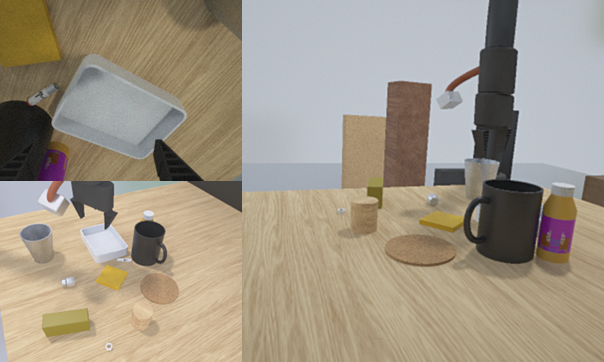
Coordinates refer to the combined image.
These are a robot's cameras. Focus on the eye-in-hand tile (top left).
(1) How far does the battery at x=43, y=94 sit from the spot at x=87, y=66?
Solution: 7.6 centimetres
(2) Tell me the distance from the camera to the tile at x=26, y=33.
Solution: 19.0 centimetres
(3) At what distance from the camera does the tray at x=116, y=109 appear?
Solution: 25.8 centimetres
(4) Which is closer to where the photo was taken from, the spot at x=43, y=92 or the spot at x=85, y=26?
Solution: the spot at x=85, y=26
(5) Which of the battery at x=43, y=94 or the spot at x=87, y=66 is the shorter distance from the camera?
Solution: the spot at x=87, y=66
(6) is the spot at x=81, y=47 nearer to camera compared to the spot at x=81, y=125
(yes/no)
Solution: yes
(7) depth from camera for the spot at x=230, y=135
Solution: 30.4 centimetres
